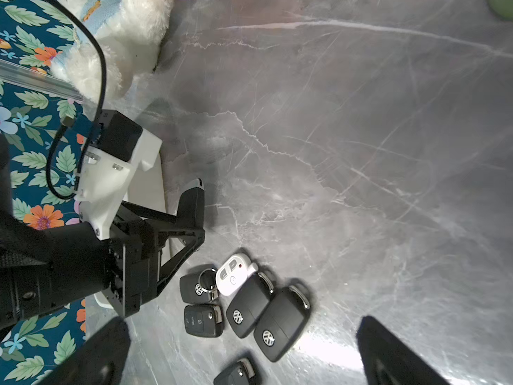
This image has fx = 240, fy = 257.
Operator: If the true camera distance of the white plush bear were mistakenly recorded as the distance of the black car key near (285, 316), would the recorded value for the black car key near (285, 316) be too low or too high?
Robot: Too high.
Operator: To slide the black car key near (285, 316) toward the black flip key near (198, 290), which way should I push it, right or left, from the camera's view?
Robot: Left.
Operator: After the white plush bear and the black key fob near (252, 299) trade places, the white plush bear ends up on which side of where it started in the image, right or left?
Robot: Right.
Operator: Between saying the white plush bear is on the photo's right and saying it is on the photo's left, which is the mistake, the first or the second?
Robot: The first.
